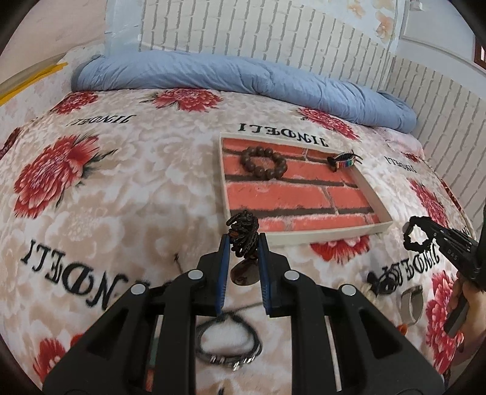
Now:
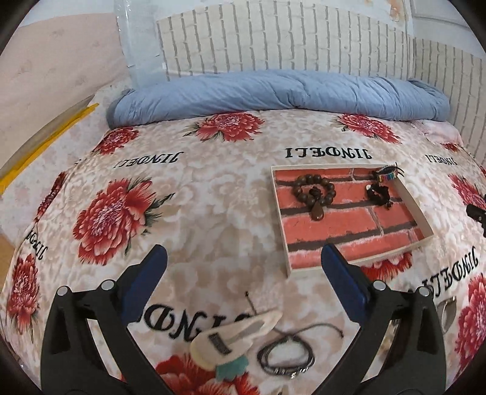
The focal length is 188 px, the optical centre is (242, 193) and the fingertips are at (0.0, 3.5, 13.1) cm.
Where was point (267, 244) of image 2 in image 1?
[206, 204]
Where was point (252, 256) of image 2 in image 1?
[188, 215]
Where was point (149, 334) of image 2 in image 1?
[65, 298]
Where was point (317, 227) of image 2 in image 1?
[264, 196]
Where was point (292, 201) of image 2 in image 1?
[238, 168]
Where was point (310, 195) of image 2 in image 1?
[258, 165]
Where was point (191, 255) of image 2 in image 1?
[121, 209]
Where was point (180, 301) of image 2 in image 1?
[101, 260]
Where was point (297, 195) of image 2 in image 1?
[244, 164]
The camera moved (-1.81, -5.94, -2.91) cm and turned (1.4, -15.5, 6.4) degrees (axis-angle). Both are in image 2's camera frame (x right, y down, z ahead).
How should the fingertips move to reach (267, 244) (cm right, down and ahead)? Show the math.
Match in image 1: (206, 204)
Lens distortion: small
With the camera's turn undone = (206, 204) rotated by (-1.4, 15.5, -6.4) degrees = (259, 210)
Shift in y = 210 − 244 = -34 px
Pixels from centre = 210 − 193 = 17 px
Depth = (focal length × move down − pixels from centre × move ahead) / shift = (188 × (-5.94) − 17 × (-2.91)) / (-34) = (-1116.72 − (-49.47)) / (-34) = -1067.25 / (-34) = 31.4 cm
Right of the camera ≈ 4.3 cm
Down from the camera ≈ 8.8 cm
Offset = (right, down, depth) − fingertips = (4.3, 8.8, 31.4) − (0.0, 3.5, 13.1) = (4.3, 5.3, 18.3) cm
If I closed now, would that point be between the fingertips? no
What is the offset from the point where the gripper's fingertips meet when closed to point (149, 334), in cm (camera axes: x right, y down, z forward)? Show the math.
Match in image 1: (65, 298)
Lens distortion: too large to triangulate
Depth ≈ 19.4 cm
Right of the camera ≈ -13.8 cm
Down from the camera ≈ 21.0 cm
Offset = (right, down, depth) − fingertips = (-13.8, 21.0, 19.4) − (0.0, 3.5, 13.1) = (-13.8, 17.5, 6.3) cm
If I closed now, would that point be between the fingertips? no
